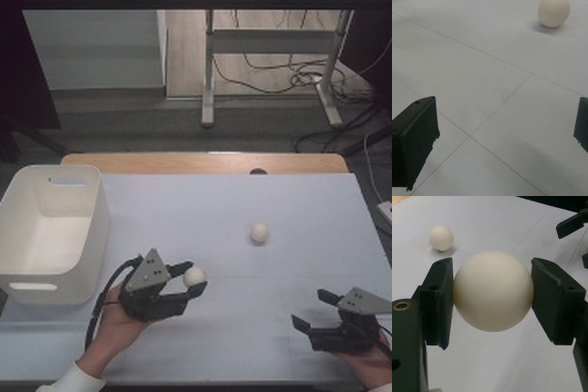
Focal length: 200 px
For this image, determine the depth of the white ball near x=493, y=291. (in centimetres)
9.7 cm

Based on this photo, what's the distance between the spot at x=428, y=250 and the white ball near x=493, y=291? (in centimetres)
26.3 cm

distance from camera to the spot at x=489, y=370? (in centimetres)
20.1 cm

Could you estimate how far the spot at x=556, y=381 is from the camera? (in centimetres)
20.0 cm

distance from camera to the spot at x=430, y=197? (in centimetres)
47.0 cm

